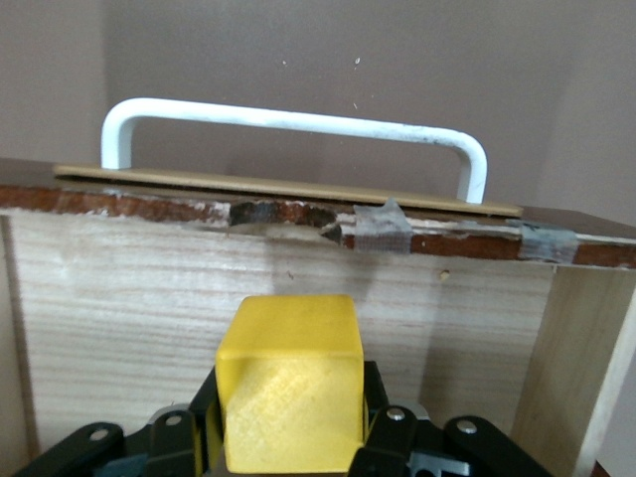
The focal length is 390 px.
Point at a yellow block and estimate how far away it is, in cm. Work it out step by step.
Location: (290, 362)
Endpoints: (218, 384), (363, 384)
Span in the image = 363 - 218 = 145 px
Real span ≈ 4.8 cm
Depth = focal length · real span / span in the image = 390 · 4.8 / 145 = 12.9 cm
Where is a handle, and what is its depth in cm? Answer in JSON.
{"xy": [120, 121], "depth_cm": 15.6}
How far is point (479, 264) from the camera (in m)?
0.204
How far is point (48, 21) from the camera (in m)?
0.274
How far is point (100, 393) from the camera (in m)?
0.221
